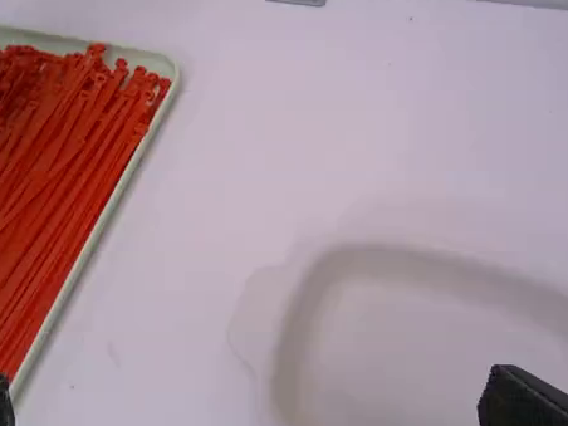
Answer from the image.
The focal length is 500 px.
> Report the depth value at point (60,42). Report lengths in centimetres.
Roughly 46.2 centimetres from the viewpoint.
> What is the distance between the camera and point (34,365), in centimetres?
Looks like 32.1 centimetres.
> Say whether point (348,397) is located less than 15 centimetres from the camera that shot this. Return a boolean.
False
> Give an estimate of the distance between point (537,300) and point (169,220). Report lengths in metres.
It's about 0.248 metres.
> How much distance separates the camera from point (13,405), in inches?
It's 12.2 inches away.
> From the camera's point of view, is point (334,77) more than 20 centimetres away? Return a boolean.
True
